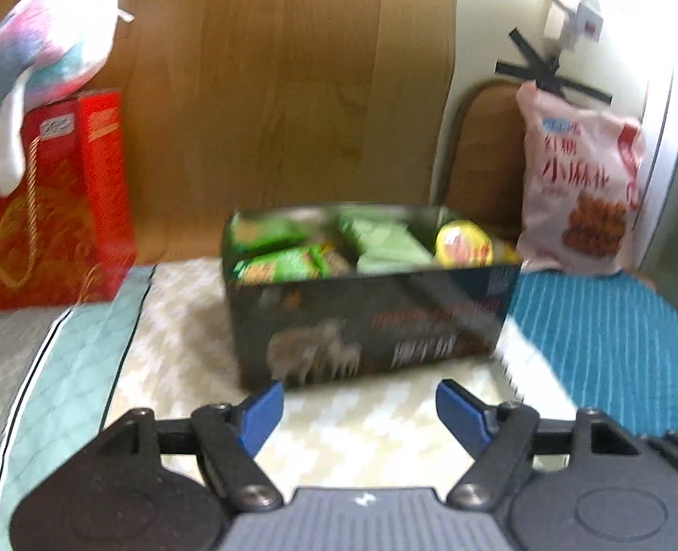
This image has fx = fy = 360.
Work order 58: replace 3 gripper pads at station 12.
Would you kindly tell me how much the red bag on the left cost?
I'm sorry, but I can't tell its price from the photo.
What distance is the dark open box at (366, 338) from the camera at? Round it. Answer in a sentence.
The camera is separated from the dark open box at (366, 338) by 8 inches.
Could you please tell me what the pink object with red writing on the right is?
A bag of snacks
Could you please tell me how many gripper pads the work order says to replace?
3 gripper pads
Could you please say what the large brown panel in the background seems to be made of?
It seems to be made of wood.
